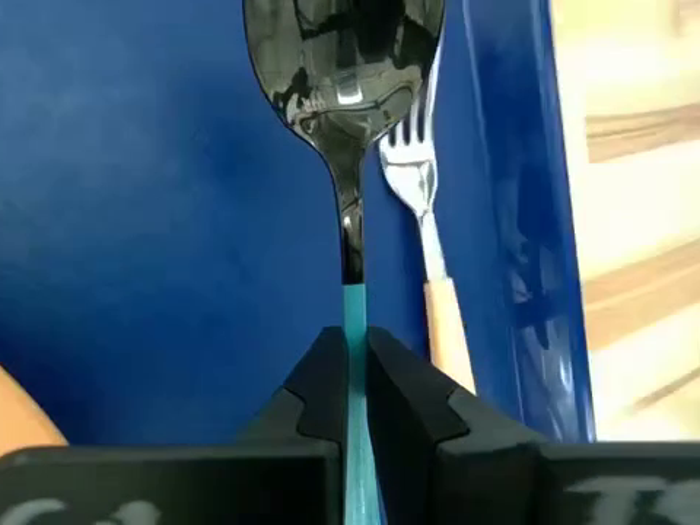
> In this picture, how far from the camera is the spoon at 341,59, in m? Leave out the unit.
0.092
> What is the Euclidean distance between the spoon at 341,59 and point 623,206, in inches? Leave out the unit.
8.4
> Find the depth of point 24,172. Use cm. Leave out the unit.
12.3
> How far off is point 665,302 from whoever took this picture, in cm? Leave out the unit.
27.4
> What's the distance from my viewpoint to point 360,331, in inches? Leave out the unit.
3.9
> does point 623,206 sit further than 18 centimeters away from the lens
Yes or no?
yes
